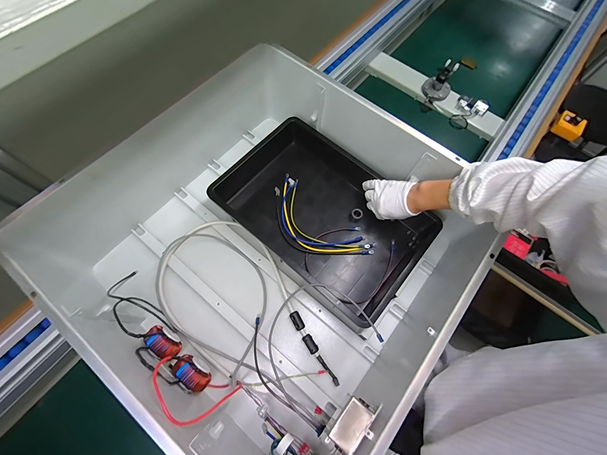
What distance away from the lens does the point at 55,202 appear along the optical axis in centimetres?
51.0

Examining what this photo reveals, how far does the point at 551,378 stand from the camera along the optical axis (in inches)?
10.10

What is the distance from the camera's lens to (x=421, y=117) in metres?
1.144

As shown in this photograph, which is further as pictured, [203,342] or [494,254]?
[203,342]

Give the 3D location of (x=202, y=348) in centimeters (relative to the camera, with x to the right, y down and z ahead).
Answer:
(-20.3, 24.5, 56.7)

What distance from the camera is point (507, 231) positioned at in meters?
0.423

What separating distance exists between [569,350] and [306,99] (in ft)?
2.034

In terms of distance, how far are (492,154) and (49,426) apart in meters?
1.604

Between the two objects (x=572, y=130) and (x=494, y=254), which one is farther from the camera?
(x=572, y=130)

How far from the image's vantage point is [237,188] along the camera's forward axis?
2.222 ft

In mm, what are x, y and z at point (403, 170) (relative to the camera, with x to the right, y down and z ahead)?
(218, -123, 610)

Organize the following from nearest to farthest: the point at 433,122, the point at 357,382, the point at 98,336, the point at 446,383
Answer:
the point at 446,383 < the point at 98,336 < the point at 357,382 < the point at 433,122

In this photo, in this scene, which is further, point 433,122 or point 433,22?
point 433,22

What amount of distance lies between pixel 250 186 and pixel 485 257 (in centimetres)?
49.4

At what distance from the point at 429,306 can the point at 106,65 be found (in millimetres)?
1440

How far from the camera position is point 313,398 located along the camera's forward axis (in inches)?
21.17

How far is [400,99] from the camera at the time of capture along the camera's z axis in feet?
3.753

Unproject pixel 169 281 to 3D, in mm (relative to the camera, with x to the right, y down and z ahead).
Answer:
(-288, 117, 607)

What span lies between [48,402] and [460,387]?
1.094 m

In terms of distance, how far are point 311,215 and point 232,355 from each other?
345 millimetres

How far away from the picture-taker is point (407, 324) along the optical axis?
59.5cm

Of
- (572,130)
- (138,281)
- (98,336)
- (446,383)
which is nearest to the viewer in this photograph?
(446,383)

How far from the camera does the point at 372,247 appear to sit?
644 millimetres
